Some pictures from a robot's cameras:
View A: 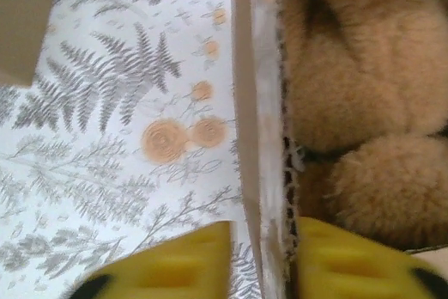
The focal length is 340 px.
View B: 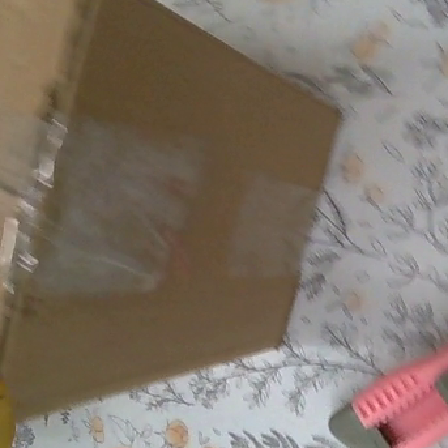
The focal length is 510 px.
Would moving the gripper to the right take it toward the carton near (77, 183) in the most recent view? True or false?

false

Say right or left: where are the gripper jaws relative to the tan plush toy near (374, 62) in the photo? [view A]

left

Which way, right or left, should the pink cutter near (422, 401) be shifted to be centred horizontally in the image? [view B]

left

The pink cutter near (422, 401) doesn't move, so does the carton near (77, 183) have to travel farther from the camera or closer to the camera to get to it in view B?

farther

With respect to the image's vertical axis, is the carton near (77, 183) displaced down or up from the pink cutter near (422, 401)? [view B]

up

